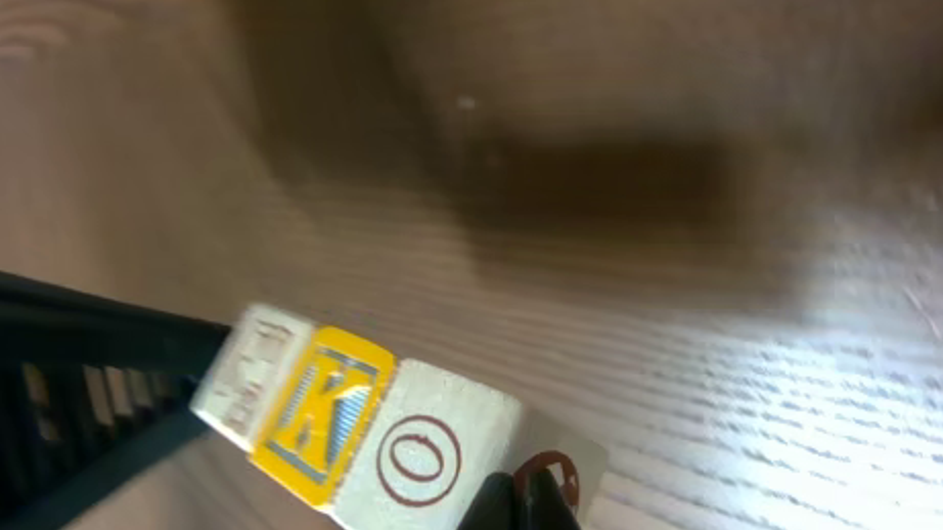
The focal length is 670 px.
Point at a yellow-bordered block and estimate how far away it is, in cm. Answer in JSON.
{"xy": [324, 414], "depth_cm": 13.4}
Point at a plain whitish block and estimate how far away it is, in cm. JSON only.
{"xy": [268, 338], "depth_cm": 15.2}
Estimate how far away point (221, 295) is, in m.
0.321
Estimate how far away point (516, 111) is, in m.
0.181
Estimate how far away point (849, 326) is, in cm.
13.6
